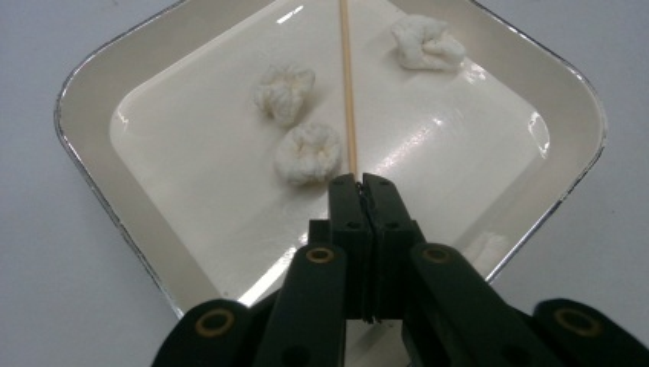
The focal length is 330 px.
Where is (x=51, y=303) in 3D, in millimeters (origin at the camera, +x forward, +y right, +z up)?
(108, -90, -39)

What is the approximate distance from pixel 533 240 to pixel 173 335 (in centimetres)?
11.4

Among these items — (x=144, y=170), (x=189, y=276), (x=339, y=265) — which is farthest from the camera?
(x=144, y=170)

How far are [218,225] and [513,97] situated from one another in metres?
0.124

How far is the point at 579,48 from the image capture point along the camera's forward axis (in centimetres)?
14.6

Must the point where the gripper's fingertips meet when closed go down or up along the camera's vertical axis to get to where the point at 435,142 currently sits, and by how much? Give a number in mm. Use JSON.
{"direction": "up", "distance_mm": 23}

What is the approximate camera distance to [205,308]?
0.198 ft

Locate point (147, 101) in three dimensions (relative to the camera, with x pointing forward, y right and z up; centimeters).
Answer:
(13.5, -7.3, 3.4)

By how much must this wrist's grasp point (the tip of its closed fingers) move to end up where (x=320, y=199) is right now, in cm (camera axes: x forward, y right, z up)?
(0.5, -1.1, 0.2)

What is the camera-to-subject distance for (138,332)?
10.4cm

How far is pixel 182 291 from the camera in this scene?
0.097 metres

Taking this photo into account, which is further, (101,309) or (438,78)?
(438,78)

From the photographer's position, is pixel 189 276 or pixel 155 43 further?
pixel 155 43

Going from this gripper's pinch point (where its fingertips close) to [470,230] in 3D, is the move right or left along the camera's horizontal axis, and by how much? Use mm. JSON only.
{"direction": "right", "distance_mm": 40}

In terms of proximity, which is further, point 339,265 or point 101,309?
point 101,309

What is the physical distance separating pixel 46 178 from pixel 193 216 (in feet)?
0.202

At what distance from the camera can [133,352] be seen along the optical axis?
102mm

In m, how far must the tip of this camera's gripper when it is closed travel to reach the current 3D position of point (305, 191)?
0.018

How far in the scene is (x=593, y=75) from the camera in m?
0.140

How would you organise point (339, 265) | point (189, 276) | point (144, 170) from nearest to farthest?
point (339, 265) < point (189, 276) < point (144, 170)

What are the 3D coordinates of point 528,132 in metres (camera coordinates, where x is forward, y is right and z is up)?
(0.127, 0.078, 0.020)

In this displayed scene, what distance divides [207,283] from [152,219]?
29 millimetres

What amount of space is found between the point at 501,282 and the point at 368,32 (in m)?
0.114

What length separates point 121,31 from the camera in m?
0.153

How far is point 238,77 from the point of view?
139 mm

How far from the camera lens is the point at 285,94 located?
0.120 metres
